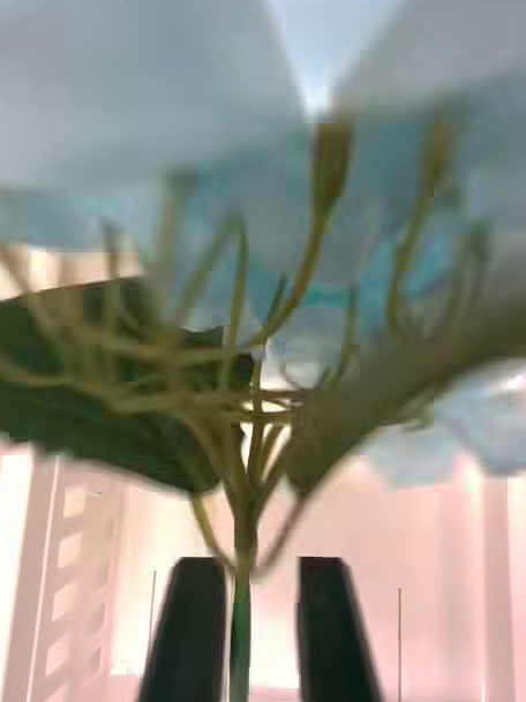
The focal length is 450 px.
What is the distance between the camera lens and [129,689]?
0.288 m

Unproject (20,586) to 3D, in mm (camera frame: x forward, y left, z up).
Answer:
(208, 112, -109)

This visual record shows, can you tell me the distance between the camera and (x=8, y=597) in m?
0.205

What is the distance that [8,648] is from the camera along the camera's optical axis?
0.664ft

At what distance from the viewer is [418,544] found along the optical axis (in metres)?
0.293

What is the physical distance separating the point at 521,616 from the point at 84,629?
0.250m

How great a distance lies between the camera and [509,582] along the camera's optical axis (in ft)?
0.855

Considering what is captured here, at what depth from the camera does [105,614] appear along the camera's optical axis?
0.288 metres

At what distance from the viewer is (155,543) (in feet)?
0.987

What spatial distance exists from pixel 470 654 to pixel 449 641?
0.014 m

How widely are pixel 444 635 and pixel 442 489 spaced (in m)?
0.089

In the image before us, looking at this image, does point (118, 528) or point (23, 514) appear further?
point (118, 528)

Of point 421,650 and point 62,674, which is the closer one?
point 62,674

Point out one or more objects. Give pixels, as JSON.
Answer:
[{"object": "blue flower", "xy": [142, 115]}]

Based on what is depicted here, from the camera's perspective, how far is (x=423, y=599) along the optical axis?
0.287 meters

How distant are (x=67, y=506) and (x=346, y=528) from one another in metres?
0.172

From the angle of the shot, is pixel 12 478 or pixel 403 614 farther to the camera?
pixel 403 614

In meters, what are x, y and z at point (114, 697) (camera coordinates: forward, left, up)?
(0.286, 0.094, -0.220)
